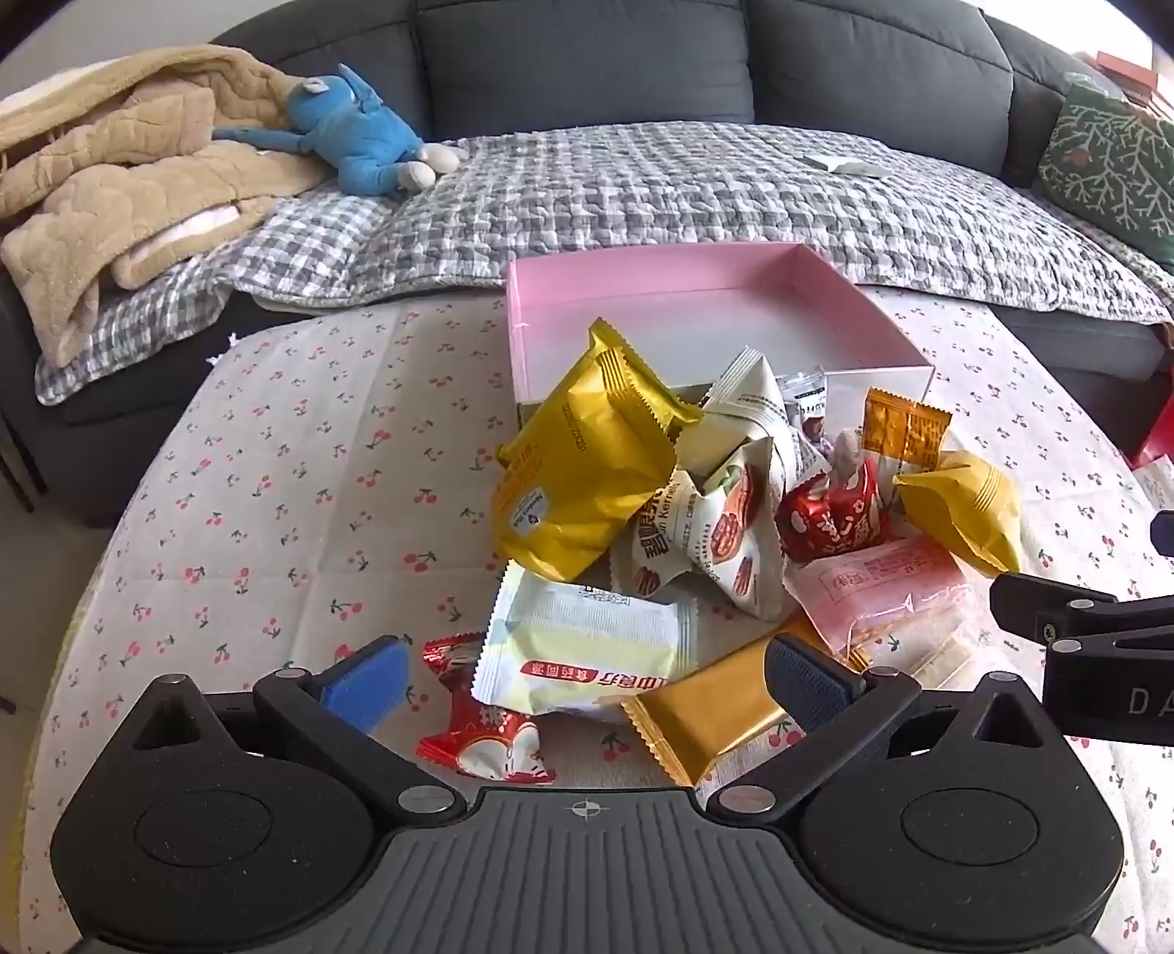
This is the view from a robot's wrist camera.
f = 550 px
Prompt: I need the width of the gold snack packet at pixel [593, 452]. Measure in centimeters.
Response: Something like 5.6 centimeters.

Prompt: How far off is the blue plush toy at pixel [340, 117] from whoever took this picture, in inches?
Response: The blue plush toy at pixel [340, 117] sits about 23.0 inches away.

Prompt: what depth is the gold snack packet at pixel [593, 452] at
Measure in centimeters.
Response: The camera is 19.4 centimeters from the gold snack packet at pixel [593, 452].

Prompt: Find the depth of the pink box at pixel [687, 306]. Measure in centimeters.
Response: Close to 41.5 centimeters.

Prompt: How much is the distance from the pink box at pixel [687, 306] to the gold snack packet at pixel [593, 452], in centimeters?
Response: Roughly 27.4 centimeters in a straight line.

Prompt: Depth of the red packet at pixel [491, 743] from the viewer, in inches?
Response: Close to 7.1 inches.

